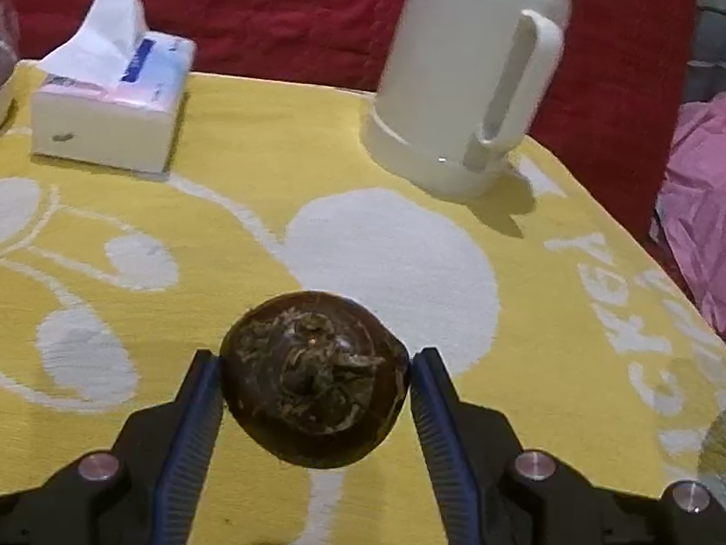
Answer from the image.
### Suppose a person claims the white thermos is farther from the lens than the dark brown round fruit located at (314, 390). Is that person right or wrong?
right

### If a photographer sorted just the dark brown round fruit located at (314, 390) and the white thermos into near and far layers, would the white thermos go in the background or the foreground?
the background

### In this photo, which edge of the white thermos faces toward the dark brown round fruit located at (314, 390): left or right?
left

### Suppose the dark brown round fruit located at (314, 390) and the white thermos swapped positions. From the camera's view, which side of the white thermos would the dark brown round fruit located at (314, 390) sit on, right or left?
right

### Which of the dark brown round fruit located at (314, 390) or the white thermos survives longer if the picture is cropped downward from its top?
the dark brown round fruit

